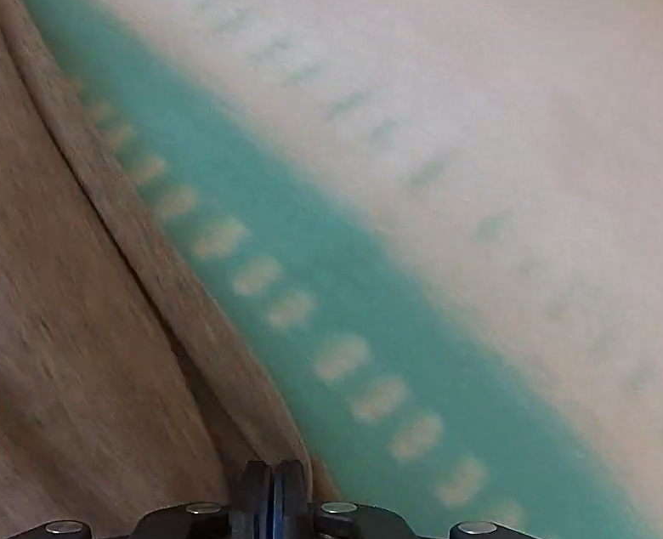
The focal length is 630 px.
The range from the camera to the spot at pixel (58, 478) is 0.134m.
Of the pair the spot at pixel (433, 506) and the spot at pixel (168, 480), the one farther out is the spot at pixel (433, 506).
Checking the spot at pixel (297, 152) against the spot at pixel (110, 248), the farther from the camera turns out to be the spot at pixel (297, 152).
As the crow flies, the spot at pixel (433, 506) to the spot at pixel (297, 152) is 0.127m.
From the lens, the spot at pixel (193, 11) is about 0.247m away.
